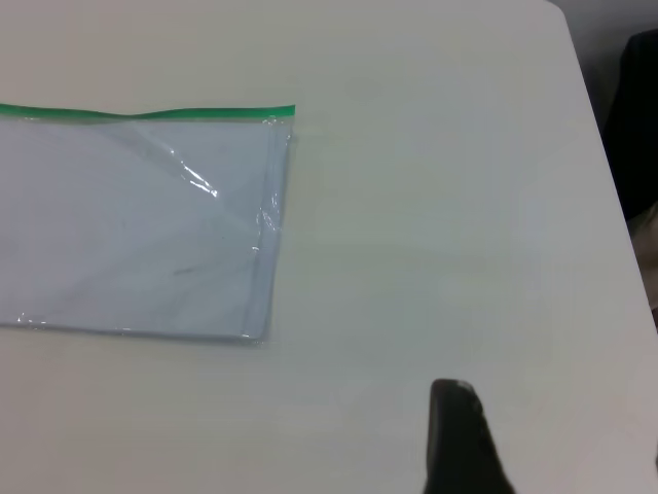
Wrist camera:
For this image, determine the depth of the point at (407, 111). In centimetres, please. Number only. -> 63.6
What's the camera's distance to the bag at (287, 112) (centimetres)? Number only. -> 63.2
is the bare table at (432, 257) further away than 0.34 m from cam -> Yes
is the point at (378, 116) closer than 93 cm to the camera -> Yes
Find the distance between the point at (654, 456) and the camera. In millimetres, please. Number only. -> 467
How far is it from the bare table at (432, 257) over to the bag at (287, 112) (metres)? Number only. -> 0.213
